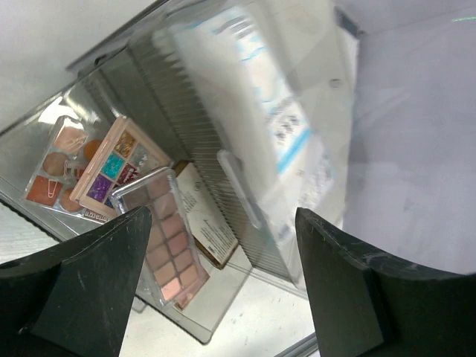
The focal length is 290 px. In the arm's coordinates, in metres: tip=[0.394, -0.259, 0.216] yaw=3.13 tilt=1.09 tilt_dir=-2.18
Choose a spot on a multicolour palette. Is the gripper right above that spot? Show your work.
Multicolour palette: at (128, 155)
Going straight down, the gripper lands at: (124, 198)
Error right in the image ≈ 0.008 m
Error up in the image ≈ 0.032 m
Image right, in the arm's axes = (cos(yaw), sin(yaw)) = (cos(3.13), sin(3.13)) = (-1.000, 0.012)
Image up, in the arm's axes = (-sin(yaw), cos(yaw)) = (-0.012, -1.000)
Move = error right * image right + error up * image up = 0.008 * (-1.000, 0.012) + 0.032 * (-0.012, -1.000) = (-0.008, -0.032) m
Target = tip + move = (0.394, -0.259) + (-0.008, -0.032) = (0.386, -0.291) m
Length of the move = sqrt((-0.008)^2 + (-0.032)^2) = 0.033 m
Lined up (within 0.02 m)? 0.033 >= 0.02, so no
